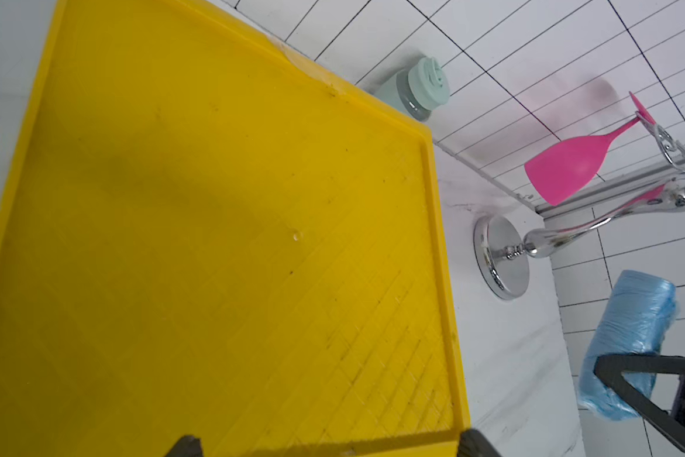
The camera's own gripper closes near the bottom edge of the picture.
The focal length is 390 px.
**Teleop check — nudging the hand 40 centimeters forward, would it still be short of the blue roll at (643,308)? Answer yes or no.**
No

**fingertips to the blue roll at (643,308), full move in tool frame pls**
Move the gripper 24.4 centimeters right, 10.0 centimeters down and 17.7 centimeters forward.

